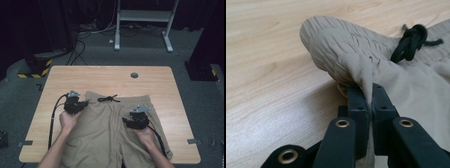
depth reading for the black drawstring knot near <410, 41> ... 19.0 centimeters
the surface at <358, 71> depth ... 10.1 centimeters
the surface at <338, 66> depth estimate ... 10.9 centimeters
